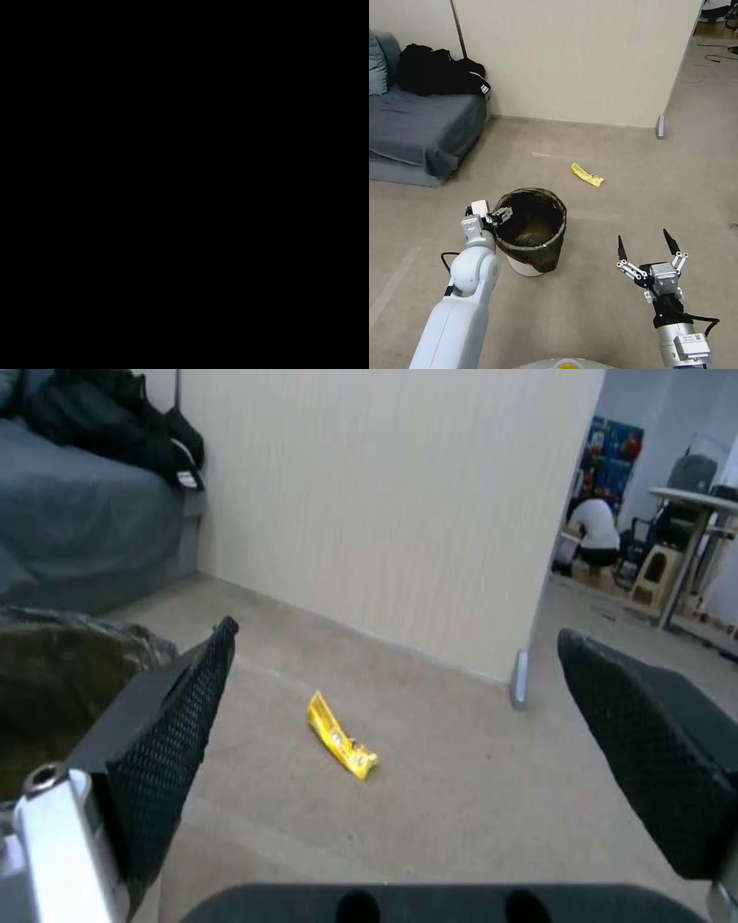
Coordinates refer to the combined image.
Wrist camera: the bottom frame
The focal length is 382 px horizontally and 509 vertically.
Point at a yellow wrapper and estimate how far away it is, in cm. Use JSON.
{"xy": [340, 746], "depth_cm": 78.6}
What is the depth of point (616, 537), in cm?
451.1
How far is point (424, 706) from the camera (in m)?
1.057
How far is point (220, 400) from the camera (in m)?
1.269
